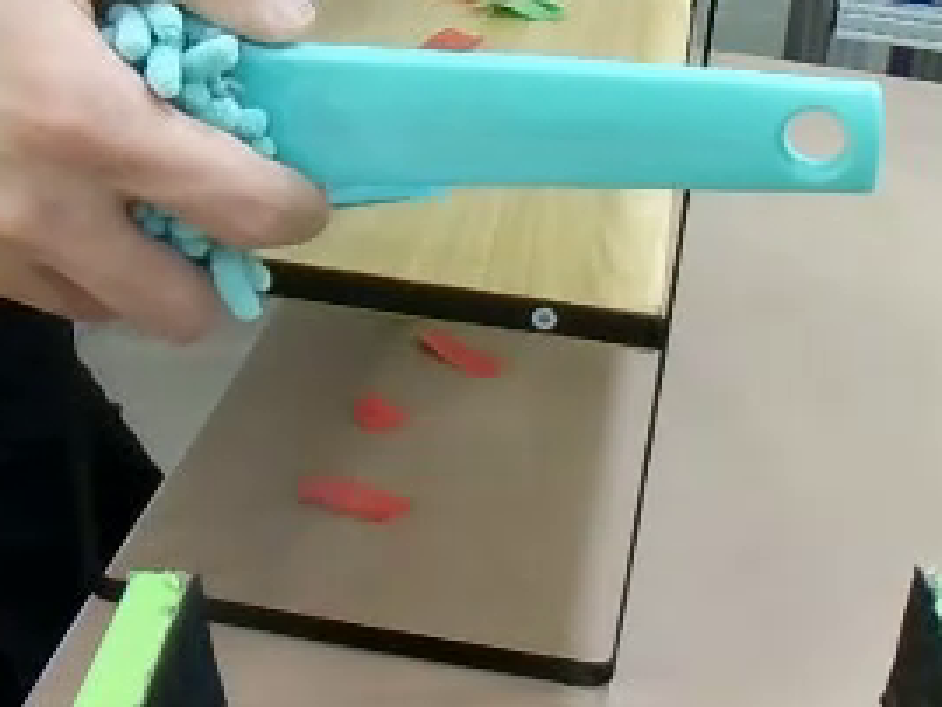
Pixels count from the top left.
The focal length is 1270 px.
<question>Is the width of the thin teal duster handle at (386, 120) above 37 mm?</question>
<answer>no</answer>
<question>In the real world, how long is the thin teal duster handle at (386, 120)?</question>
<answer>Along its longest axis, the thin teal duster handle at (386, 120) measures 128 mm.</answer>
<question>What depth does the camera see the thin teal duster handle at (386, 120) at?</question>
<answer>The distance between the lens and the thin teal duster handle at (386, 120) is 257 mm.</answer>
